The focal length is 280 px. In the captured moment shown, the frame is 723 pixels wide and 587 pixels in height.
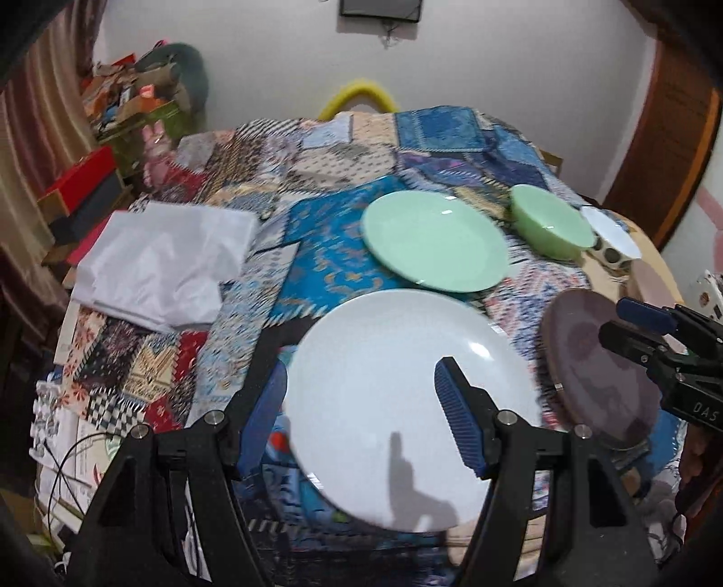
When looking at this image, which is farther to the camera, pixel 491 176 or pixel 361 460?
pixel 491 176

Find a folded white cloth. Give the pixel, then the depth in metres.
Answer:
[167,258], 0.453 metres

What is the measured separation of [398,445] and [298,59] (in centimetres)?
163.8

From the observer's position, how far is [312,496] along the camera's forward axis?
15.1 centimetres

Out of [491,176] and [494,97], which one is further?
[494,97]

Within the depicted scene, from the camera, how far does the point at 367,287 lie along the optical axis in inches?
10.38

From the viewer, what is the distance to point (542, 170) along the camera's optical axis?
2.008ft

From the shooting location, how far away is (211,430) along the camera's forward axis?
2.54 inches

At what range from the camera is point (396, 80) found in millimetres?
1185

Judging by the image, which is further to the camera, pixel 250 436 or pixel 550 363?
pixel 550 363

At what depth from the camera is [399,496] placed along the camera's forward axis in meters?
0.140

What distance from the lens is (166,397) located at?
0.296 m

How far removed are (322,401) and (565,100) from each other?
215.1 cm

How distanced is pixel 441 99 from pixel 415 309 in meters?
1.569

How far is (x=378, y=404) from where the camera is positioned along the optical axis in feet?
0.620

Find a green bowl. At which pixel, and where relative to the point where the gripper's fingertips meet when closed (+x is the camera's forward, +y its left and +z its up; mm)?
[551,221], offset (222, -297, 144)

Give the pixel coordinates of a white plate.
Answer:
(407, 407)

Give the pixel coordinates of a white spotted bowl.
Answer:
[610, 239]

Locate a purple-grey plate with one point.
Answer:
[597,370]

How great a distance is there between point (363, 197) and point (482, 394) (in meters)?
0.309

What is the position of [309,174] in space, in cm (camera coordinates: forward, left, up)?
(52.0, 10.8, 23.8)

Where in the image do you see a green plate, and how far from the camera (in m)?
[434,239], 0.325 m

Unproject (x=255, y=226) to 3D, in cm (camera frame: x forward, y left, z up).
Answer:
(50.5, 21.1, 12.7)
